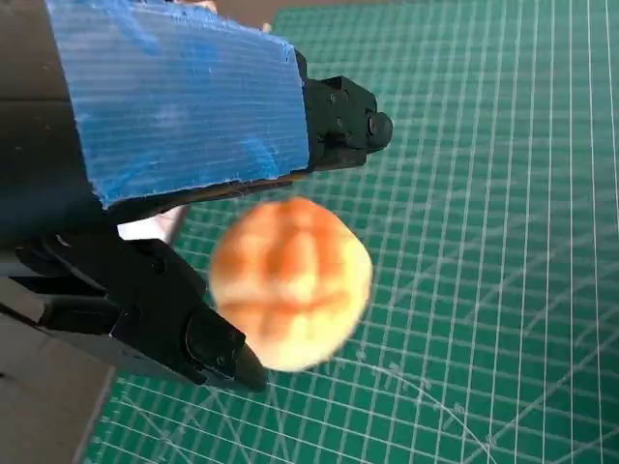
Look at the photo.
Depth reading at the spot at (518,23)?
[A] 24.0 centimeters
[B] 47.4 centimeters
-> A
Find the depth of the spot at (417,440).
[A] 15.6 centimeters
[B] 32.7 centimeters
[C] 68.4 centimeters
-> A
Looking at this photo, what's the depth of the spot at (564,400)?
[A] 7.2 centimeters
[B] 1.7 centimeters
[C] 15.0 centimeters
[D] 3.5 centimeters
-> C
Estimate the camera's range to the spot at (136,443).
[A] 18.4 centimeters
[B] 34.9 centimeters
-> A
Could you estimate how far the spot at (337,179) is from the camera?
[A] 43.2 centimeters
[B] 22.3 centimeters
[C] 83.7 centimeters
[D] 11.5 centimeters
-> B
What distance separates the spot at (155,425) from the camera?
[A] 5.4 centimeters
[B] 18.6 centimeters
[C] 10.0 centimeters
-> B
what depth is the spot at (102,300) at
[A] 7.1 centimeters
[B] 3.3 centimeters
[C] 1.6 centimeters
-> A
